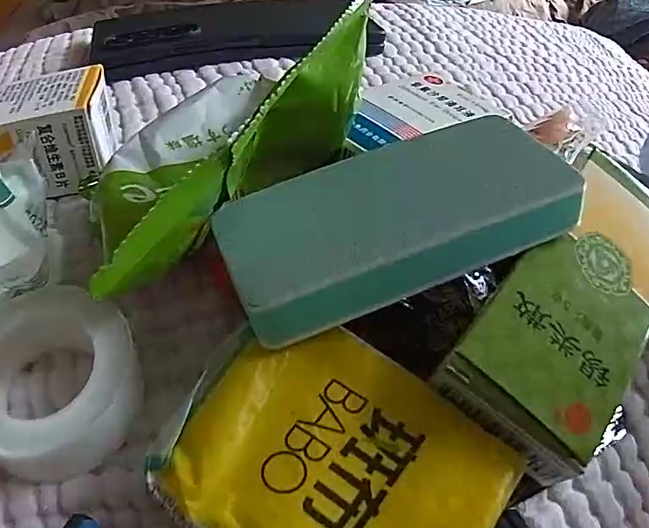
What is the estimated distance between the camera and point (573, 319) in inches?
4.64

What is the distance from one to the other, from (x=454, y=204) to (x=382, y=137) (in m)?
0.059

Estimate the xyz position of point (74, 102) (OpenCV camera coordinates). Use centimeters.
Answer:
(-8.1, -5.8, 16.1)

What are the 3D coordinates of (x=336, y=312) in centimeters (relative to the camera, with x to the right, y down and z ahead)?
(0.3, 1.0, 11.4)

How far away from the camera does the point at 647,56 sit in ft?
3.749

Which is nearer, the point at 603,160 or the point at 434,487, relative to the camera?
the point at 434,487

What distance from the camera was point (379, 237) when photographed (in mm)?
116

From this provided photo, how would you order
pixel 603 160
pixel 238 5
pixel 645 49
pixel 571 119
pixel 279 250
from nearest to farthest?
pixel 279 250, pixel 603 160, pixel 571 119, pixel 238 5, pixel 645 49

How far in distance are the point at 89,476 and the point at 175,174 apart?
8.4cm

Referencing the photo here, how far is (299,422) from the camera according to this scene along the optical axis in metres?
0.109

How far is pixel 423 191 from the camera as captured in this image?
0.411ft

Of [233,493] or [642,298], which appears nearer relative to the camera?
[233,493]

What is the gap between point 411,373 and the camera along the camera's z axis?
12.5 cm

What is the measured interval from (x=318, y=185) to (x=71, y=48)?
0.244 metres

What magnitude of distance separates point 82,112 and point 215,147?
0.051 metres

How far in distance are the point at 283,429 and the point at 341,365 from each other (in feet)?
0.067

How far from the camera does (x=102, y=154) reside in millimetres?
177

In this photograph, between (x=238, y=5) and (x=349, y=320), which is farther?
(x=238, y=5)

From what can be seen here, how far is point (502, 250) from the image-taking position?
12.3 cm

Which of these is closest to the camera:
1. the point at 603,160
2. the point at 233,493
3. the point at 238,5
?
the point at 233,493

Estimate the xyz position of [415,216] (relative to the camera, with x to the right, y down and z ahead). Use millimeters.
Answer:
(20, -11, 120)

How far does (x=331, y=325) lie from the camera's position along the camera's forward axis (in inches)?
4.57

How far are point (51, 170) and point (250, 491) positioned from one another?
0.138 meters
